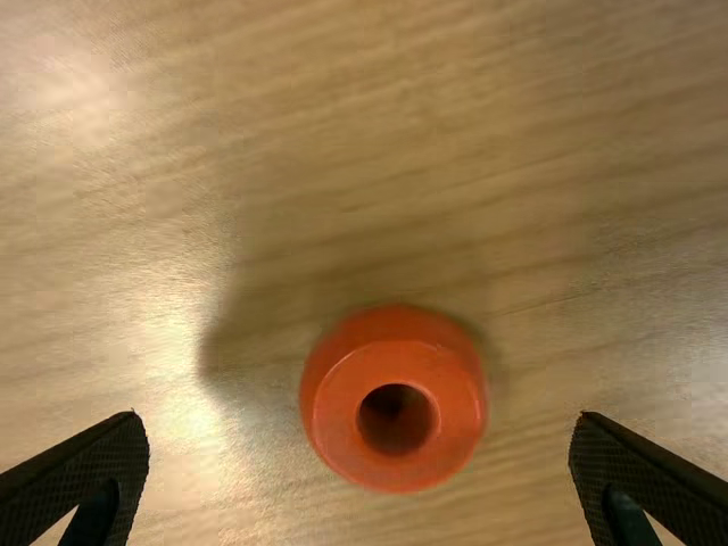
[INFO] depth order the surface at (710, 479) vs the surface at (499, 42) - farther: the surface at (499, 42)
[INFO] the surface at (622, 278) camera depth: 110 mm
[INFO] Euclidean the surface at (122, 226)–the surface at (622, 278): 125 mm
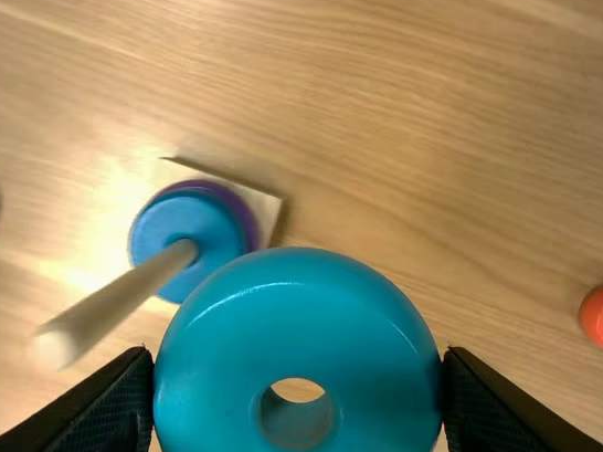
[INFO] the surface at (225, 148) camera depth: 290 mm
[INFO] Euclidean the surface at (150, 336)–the surface at (306, 22): 245 mm
